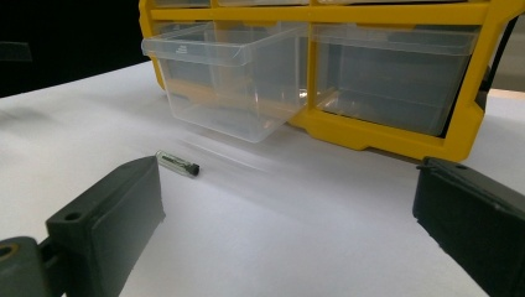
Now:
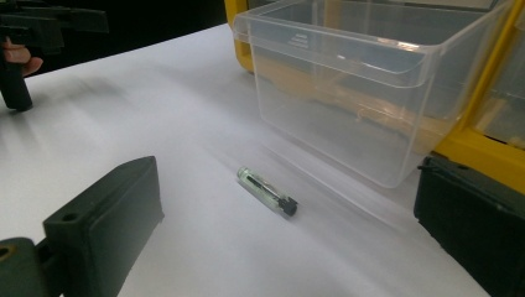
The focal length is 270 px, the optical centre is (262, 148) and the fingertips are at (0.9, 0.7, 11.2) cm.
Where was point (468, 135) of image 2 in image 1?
[314, 112]
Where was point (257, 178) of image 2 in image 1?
[170, 155]
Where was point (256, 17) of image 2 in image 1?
[156, 39]
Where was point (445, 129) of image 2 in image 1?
[294, 108]
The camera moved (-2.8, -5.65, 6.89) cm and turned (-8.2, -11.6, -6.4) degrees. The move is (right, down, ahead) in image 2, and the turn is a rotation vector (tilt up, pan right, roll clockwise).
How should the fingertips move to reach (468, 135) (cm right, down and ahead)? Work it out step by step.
Match in image 1: (314, 112)
Lens distortion: small
With the camera's turn undone = (314, 112) rotated by (8.2, 11.6, 6.4) degrees = (383, 78)
Disparity in x = 383 - 468 = -85 px
Pixels from centre = 383 - 262 = 121 px
Depth = (focal length * move right - pixels from centre * move ahead) / disparity = (270 * (-2.8) - 121 * 6.89) / (-85) = (-756 - 833.69) / (-85) = -1589.69 / (-85) = 18.7 cm
Right of the camera ~ 14.5 cm
Down from the camera ~ -0.9 cm
From the fingertips = (right, down, depth) - fingertips = (14.5, -0.9, 18.7) - (0.9, 0.7, 11.2) = (13.6, -1.6, 7.5) cm
Between the fingers? no
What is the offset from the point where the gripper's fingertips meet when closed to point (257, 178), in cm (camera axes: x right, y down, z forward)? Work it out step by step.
Match in image 1: (170, 155)
Lens distortion: small
With the camera's turn undone = (170, 155) rotated by (8.2, 11.6, 6.4) degrees = (229, 110)
Disparity in y = 110 - 178 = -68 px
Pixels from centre = 110 - 148 = -38 px
Depth = (focal length * move down - pixels from centre * move ahead) / disparity = (270 * (-5.65) - (-38) * 6.89) / (-68) = (-1525.5 - (-261.82)) / (-68) = -1263.68 / (-68) = 18.6 cm
Right of the camera = (x - centre x) * depth / focal length = (257 - 262) * 18.6 / 270 = -0.3 cm
Down from the camera = (y - centre y) * depth / focal length = (178 - 148) * 18.6 / 270 = 2.1 cm
From the fingertips = (right, down, depth) - fingertips = (-0.3, 2.1, 18.6) - (0.9, 0.7, 11.2) = (-1.2, 1.4, 7.4) cm
Between the fingers? no
